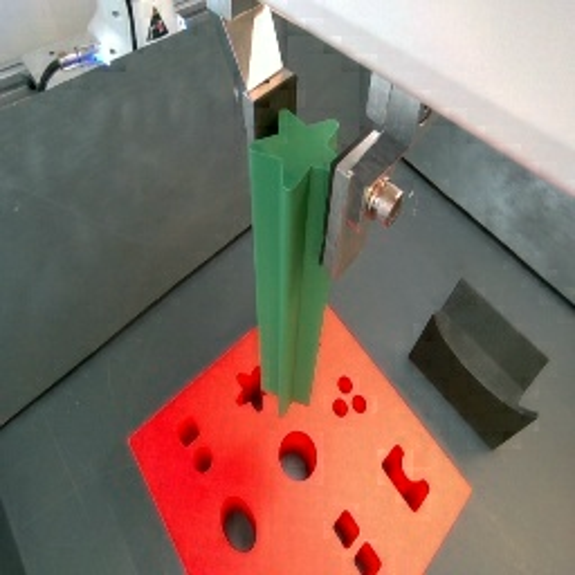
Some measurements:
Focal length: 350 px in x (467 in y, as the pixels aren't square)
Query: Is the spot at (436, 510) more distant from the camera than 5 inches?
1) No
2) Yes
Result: 2) Yes
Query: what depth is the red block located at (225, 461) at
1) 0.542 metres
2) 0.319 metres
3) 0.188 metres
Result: 2) 0.319 metres
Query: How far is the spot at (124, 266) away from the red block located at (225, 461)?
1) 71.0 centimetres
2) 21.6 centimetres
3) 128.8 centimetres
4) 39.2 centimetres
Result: 2) 21.6 centimetres
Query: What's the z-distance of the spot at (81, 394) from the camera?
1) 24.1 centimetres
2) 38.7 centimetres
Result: 2) 38.7 centimetres
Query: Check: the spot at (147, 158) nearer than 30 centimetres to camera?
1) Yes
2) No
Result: 2) No
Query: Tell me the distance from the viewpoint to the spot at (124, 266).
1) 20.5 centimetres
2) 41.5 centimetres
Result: 2) 41.5 centimetres
